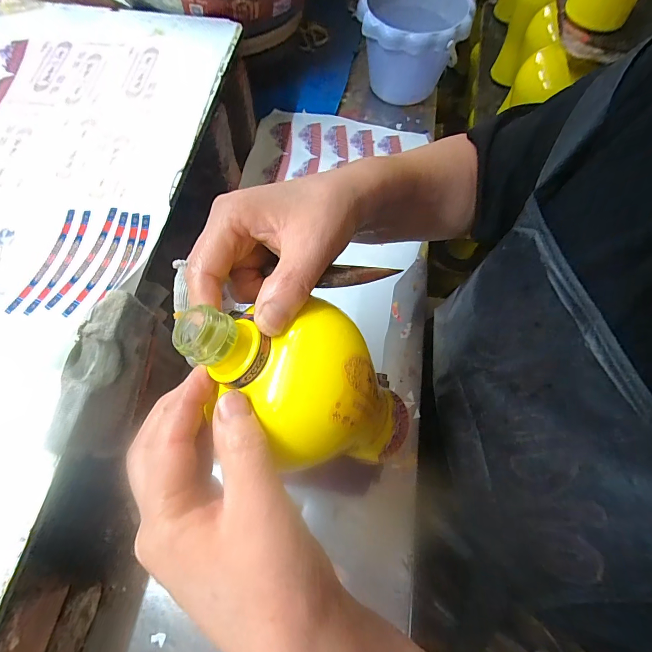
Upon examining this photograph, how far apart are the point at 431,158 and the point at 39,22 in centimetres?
51.4

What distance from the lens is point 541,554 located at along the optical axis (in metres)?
0.226

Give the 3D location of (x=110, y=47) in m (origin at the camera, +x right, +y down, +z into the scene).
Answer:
(-0.253, -0.325, 0.420)

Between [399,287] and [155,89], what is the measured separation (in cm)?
35.7

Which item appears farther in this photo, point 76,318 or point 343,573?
point 343,573

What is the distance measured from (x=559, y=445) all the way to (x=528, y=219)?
0.154m

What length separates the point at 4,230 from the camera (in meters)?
0.324

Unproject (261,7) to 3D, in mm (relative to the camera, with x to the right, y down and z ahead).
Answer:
(-81, -403, 454)

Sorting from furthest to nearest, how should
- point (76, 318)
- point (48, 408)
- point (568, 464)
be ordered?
point (76, 318), point (48, 408), point (568, 464)

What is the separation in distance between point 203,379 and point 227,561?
0.265ft

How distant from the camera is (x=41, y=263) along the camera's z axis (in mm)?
314

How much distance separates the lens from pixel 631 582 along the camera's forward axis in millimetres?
180

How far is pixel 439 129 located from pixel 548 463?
1.243 m

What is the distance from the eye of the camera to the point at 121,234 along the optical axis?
1.044 feet

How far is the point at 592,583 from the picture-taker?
0.655 feet

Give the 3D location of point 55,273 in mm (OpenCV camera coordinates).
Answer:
(-237, -45, 307)

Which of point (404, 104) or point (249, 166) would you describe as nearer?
point (249, 166)

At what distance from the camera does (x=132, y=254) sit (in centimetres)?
31.1

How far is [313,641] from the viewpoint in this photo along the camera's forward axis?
0.439 feet

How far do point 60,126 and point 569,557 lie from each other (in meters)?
0.584

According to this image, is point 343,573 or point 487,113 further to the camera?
point 487,113

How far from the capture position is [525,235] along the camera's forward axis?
9.57 inches

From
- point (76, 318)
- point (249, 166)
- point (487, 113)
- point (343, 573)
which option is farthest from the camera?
point (487, 113)
